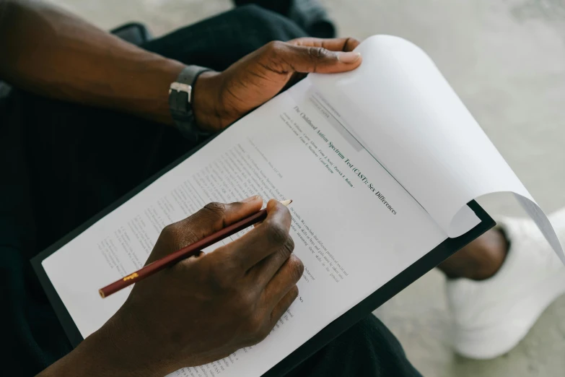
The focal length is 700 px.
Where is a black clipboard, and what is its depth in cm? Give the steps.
Pixel: (316, 339)
Endpoints: (34, 270), (485, 230)
Size in pixels = sqrt((485 - 34)**2 + (270 - 230)**2) = 453 px
Physical size ~ 32.6 cm
Depth = focal length * physical size / size in pixels = 700 * 32.6 / 453 = 50.4 cm
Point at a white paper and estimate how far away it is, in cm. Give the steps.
Pixel: (279, 171)
Endpoints: (45, 266), (409, 194)
Size in pixels = sqrt((409 - 45)**2 + (266 - 194)**2) = 371 px
Physical size ~ 29.2 cm
Depth = focal length * physical size / size in pixels = 700 * 29.2 / 371 = 55.1 cm
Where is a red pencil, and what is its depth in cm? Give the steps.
Pixel: (185, 252)
Endpoints: (101, 294), (290, 200)
Size in pixels = sqrt((290 - 101)**2 + (294 - 200)**2) = 211 px
Physical size ~ 14.1 cm
Depth = focal length * physical size / size in pixels = 700 * 14.1 / 211 = 46.8 cm
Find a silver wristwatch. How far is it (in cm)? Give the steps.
Pixel: (185, 102)
Endpoints: (185, 67), (188, 140)
Size in pixels = sqrt((188 - 185)**2 + (140 - 67)**2) = 73 px
Physical size ~ 6.8 cm
Depth = focal length * physical size / size in pixels = 700 * 6.8 / 73 = 65.2 cm
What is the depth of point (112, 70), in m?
0.677
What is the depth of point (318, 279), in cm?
51.5
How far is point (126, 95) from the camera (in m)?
0.673
